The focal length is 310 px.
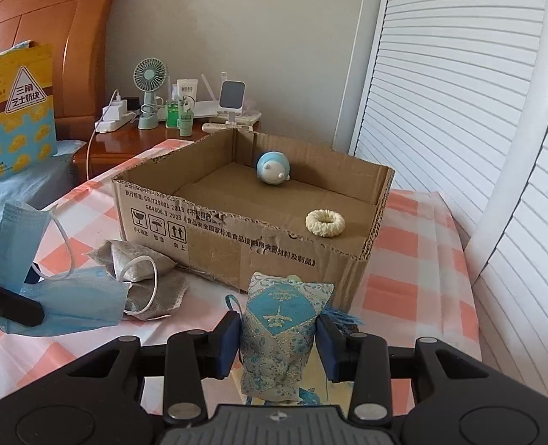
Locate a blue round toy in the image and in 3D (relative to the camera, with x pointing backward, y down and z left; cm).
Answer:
[273, 167], at (-43.3, -7.6, 0.1)

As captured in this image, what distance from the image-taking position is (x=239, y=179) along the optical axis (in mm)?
461

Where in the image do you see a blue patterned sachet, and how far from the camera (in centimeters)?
[282, 325], 13.1 centimeters

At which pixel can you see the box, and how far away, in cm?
(247, 236), 25.3 cm

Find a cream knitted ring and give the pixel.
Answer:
(325,223)

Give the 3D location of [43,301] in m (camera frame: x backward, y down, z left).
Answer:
(-0.156, 0.046, 0.145)

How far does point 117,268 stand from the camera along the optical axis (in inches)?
10.36

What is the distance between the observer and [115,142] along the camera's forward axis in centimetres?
74.9

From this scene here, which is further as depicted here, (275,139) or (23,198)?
(23,198)

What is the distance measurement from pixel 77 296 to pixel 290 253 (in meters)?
0.158

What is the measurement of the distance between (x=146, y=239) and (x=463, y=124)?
0.539m

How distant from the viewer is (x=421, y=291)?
12.20 inches

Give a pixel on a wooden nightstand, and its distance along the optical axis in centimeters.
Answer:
(128, 142), 75.0 centimeters

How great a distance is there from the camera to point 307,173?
473mm

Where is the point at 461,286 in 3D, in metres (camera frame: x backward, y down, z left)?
(-0.324, 0.073, -0.223)

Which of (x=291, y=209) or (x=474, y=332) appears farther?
(x=291, y=209)

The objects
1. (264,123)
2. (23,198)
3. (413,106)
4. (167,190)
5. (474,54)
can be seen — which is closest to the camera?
(167,190)

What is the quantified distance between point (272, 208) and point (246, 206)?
3.5cm

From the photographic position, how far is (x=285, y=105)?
3.417ft

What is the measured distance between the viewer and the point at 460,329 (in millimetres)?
265

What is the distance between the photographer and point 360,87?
986mm

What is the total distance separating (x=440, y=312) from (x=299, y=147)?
0.302 m
